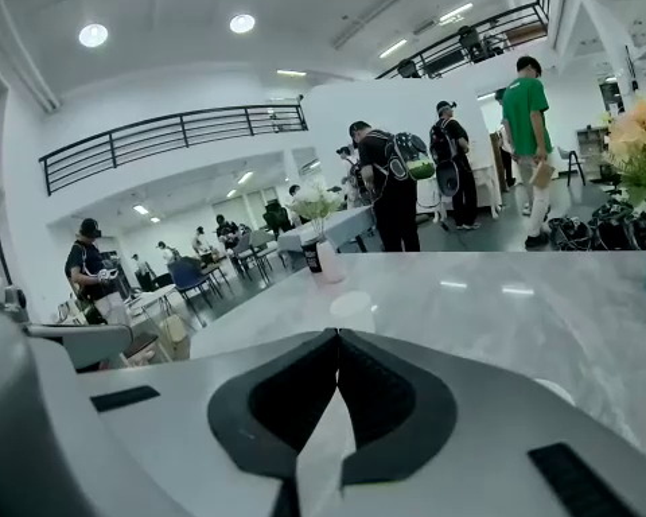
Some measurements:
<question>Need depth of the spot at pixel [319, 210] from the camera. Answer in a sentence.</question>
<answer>From the viewpoint of this photo, the spot at pixel [319, 210] is 1.9 feet away.</answer>
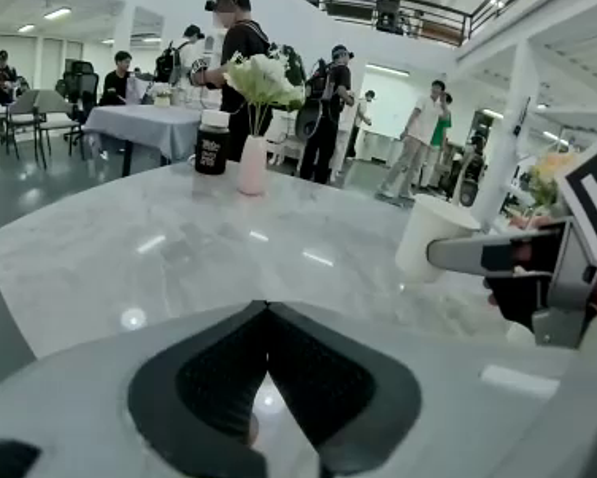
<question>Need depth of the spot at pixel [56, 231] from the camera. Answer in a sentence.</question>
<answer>From the viewpoint of this photo, the spot at pixel [56, 231] is 0.8 feet away.</answer>
